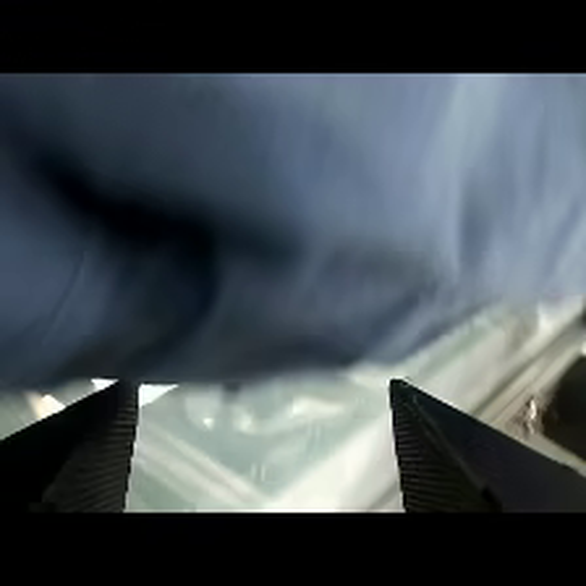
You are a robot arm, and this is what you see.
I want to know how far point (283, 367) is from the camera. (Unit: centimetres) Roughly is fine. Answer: 26 centimetres
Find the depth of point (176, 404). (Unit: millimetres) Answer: 218 millimetres
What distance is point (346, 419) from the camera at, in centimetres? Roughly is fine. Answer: 30 centimetres
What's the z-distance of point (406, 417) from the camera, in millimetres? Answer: 110 millimetres
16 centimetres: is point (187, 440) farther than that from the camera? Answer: yes
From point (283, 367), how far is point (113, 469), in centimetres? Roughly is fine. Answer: 15 centimetres
